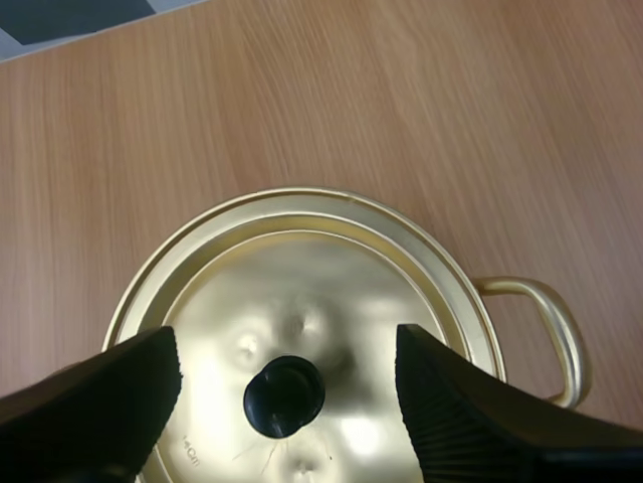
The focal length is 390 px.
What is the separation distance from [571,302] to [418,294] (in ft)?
0.36

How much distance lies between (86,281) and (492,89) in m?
0.30

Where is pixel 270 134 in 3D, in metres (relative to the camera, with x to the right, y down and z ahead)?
(-0.040, -0.073, 0.270)

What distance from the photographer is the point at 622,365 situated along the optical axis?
210 mm

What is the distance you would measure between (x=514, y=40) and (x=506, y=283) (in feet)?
0.63

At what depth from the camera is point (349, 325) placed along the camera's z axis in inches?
6.88

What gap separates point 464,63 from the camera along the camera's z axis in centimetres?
26.1

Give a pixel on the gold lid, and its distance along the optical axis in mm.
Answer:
[302, 287], 180 mm

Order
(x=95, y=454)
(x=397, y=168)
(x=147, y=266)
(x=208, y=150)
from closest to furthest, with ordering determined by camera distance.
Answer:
1. (x=95, y=454)
2. (x=147, y=266)
3. (x=397, y=168)
4. (x=208, y=150)

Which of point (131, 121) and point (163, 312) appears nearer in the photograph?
point (163, 312)

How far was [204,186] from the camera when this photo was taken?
0.27 m

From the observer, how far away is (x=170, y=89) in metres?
0.29

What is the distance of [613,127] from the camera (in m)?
0.24

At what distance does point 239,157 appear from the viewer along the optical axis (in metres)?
0.27

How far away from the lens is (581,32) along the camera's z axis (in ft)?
0.83

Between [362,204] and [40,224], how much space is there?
247 mm

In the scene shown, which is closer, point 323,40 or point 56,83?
point 323,40

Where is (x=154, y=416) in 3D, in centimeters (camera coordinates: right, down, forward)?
(-4.6, 4.6, 10.2)

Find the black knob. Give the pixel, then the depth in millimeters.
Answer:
[283, 395], 137 millimeters
